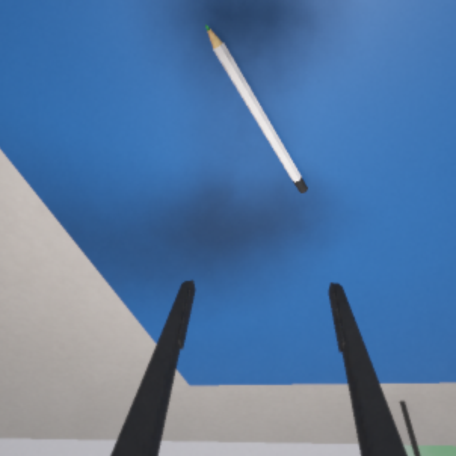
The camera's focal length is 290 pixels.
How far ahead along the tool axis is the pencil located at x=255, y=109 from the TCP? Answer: Something like 4 inches.
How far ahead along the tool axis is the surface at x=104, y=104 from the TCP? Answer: Something like 4 inches.
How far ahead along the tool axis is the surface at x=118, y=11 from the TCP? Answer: Something like 4 inches.
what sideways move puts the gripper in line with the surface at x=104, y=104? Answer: 4 inches left, approximately.
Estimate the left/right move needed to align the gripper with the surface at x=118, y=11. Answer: It comes to 3 inches left.
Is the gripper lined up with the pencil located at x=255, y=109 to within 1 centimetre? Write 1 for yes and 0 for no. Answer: 0
